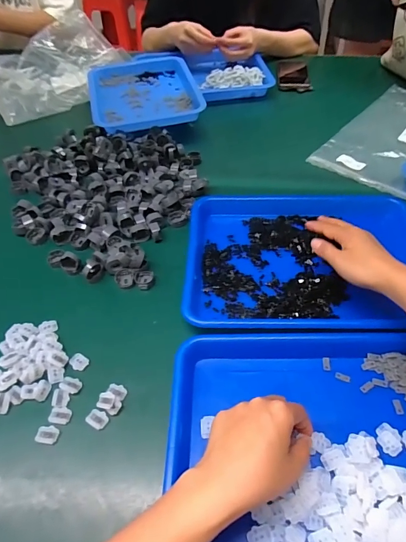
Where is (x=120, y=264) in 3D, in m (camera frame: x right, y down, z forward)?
(-0.113, -0.009, 0.516)

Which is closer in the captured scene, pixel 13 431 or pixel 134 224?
pixel 13 431

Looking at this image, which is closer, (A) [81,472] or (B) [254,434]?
(B) [254,434]

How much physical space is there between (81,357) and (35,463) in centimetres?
11.6

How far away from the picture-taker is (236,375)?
16.40 inches

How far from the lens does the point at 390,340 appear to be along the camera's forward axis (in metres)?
0.419

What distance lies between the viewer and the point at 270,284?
49.1 cm

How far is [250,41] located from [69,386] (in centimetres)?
86.0

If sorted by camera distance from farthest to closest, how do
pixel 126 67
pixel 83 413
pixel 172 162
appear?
1. pixel 126 67
2. pixel 172 162
3. pixel 83 413

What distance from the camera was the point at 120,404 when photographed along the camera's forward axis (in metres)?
0.389

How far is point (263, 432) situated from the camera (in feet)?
0.946

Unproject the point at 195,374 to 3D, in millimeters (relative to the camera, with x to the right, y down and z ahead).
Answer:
(-8, 117, 412)

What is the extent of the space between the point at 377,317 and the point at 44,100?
787mm

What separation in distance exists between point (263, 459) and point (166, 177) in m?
0.491

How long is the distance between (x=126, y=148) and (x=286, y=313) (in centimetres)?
42.4

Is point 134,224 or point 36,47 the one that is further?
point 36,47

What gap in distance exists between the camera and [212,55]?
0.933 m

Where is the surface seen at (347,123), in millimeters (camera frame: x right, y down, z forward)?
(312, -316, 796)

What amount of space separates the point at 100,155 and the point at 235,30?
19.79 inches

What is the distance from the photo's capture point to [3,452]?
1.225ft

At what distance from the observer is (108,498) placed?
0.338m

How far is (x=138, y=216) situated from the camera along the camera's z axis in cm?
57.1

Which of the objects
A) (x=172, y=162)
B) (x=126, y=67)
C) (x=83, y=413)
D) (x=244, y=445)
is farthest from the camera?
(x=126, y=67)
